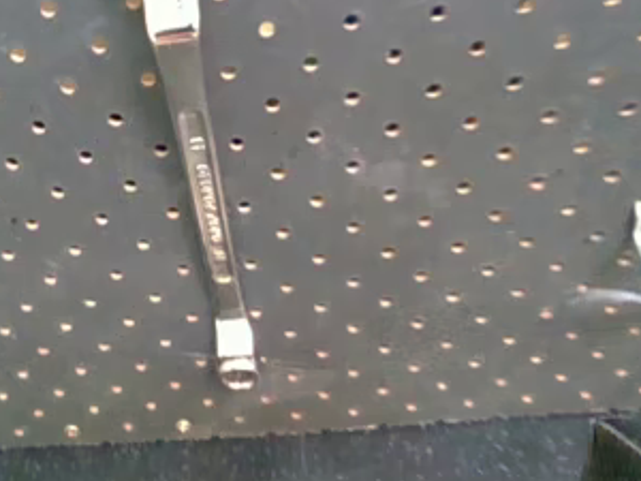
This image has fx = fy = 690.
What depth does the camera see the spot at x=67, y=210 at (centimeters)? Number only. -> 24
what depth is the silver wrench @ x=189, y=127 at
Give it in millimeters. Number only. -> 221
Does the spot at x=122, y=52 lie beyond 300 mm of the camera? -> no
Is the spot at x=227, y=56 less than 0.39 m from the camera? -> yes
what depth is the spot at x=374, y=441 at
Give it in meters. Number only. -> 0.33
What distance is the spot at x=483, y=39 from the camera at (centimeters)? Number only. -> 22
